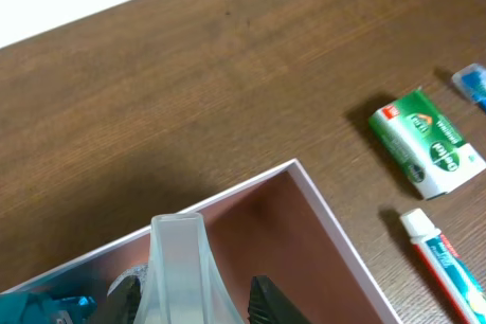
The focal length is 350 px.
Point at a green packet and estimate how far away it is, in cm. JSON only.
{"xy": [439, 161], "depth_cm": 28.0}
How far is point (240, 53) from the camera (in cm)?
33.7
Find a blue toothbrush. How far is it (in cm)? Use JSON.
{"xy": [472, 79], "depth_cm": 33.4}
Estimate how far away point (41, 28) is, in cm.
32.1
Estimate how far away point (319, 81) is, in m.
0.34
